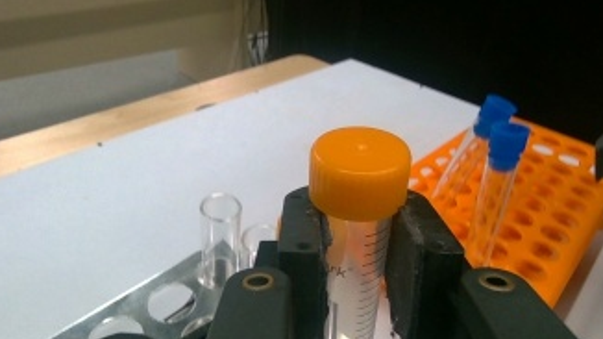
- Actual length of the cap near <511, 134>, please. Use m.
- My estimate is 0.021 m.
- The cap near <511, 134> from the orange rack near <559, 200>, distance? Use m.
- I get 0.142 m.
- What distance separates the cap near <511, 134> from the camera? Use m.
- Close to 0.173 m.
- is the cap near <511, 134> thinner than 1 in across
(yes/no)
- yes
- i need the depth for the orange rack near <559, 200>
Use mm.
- It's 281 mm away.
